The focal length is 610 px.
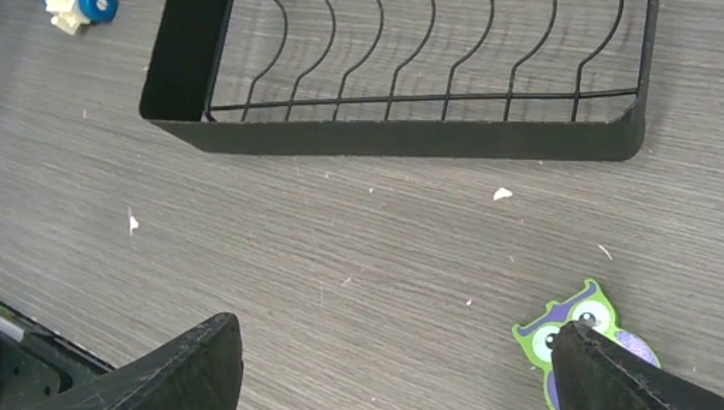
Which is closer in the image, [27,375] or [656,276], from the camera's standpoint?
[656,276]

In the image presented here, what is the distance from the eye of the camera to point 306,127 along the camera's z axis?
1.108 feet

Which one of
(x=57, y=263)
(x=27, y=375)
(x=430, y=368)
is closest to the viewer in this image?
(x=430, y=368)

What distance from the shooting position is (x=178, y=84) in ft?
1.338

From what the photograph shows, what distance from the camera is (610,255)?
11.87 inches

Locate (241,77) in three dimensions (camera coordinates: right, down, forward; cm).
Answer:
(-8.1, -8.6, 43.1)

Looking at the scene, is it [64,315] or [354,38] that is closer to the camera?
[354,38]

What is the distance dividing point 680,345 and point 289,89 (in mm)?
282

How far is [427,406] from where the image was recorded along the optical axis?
32.4 cm

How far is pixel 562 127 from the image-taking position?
0.271 metres

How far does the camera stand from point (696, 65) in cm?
30.8

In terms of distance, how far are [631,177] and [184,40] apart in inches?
11.28

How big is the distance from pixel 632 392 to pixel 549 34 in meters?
0.286

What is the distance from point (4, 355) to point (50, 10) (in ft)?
0.924

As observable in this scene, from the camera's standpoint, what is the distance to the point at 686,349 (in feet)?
0.896

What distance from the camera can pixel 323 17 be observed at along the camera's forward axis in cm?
41.6

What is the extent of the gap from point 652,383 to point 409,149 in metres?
0.254

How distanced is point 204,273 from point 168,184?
0.260 ft

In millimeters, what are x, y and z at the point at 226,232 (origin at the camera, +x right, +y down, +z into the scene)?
(-91, 19, 423)

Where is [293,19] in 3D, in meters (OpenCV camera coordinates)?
(-0.045, -0.124, 0.427)

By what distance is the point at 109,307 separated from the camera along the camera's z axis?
457mm

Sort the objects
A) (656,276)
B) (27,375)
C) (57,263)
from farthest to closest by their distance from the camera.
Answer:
(57,263), (27,375), (656,276)

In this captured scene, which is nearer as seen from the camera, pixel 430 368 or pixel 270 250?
pixel 430 368
